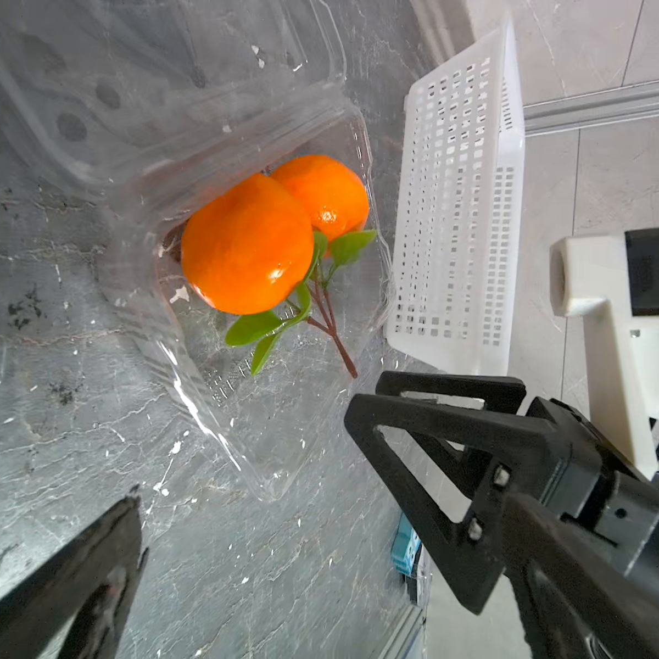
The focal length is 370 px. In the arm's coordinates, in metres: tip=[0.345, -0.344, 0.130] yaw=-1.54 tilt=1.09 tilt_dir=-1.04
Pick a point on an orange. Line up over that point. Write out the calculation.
Orange: at (247, 243)
Going straight down, the gripper lands at: (92, 443)
Error right in the image ≈ 0.033 m
Error up in the image ≈ 0.077 m
Image right, in the arm's axes = (cos(yaw), sin(yaw)) = (cos(-1.54), sin(-1.54)) = (0.031, -1.000)
Image up, in the arm's axes = (-sin(yaw), cos(yaw)) = (1.000, 0.031)
Move = error right * image right + error up * image up = 0.033 * (0.031, -1.000) + 0.077 * (1.000, 0.031) = (0.078, -0.031) m
Goal = tip + move = (0.345, -0.344) + (0.078, -0.031) = (0.423, -0.375) m
Length of the move = sqrt(0.078^2 + (-0.031)^2) = 0.084 m
Lined up to begin with (within 0.02 m)? 0.084 >= 0.02, so no
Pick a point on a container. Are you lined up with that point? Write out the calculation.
Container: at (148, 101)
Going straight down, the gripper lands at: (92, 443)
Error right in the image ≈ 0.022 m
Error up in the image ≈ 0.138 m
Image right, in the arm's axes = (cos(yaw), sin(yaw)) = (cos(-1.54), sin(-1.54)) = (0.031, -1.000)
Image up, in the arm's axes = (-sin(yaw), cos(yaw)) = (1.000, 0.031)
Move = error right * image right + error up * image up = 0.022 * (0.031, -1.000) + 0.138 * (1.000, 0.031) = (0.139, -0.018) m
Goal = tip + move = (0.345, -0.344) + (0.139, -0.018) = (0.484, -0.362) m
Length of the move = sqrt(0.139^2 + (-0.018)^2) = 0.140 m
Lined up (within 0.02 m)? 0.140 >= 0.02, so no
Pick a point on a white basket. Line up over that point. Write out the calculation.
White basket: at (448, 323)
Going straight down, the gripper lands at: (92, 443)
Error right in the image ≈ 0.265 m
Error up in the image ≈ 0.037 m
Image right, in the arm's axes = (cos(yaw), sin(yaw)) = (cos(-1.54), sin(-1.54)) = (0.031, -1.000)
Image up, in the arm's axes = (-sin(yaw), cos(yaw)) = (1.000, 0.031)
Move = error right * image right + error up * image up = 0.265 * (0.031, -1.000) + 0.037 * (1.000, 0.031) = (0.045, -0.264) m
Goal = tip + move = (0.345, -0.344) + (0.045, -0.264) = (0.390, -0.608) m
Length of the move = sqrt(0.045^2 + (-0.264)^2) = 0.268 m
Lined up to begin with (within 0.02 m)? 0.268 >= 0.02, so no
